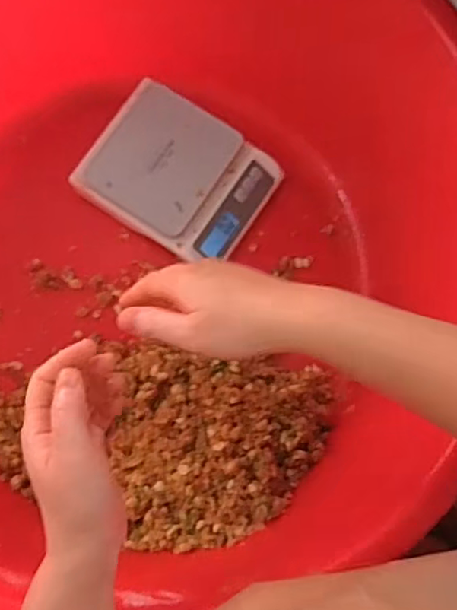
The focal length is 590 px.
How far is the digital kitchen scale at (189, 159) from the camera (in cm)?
63.7
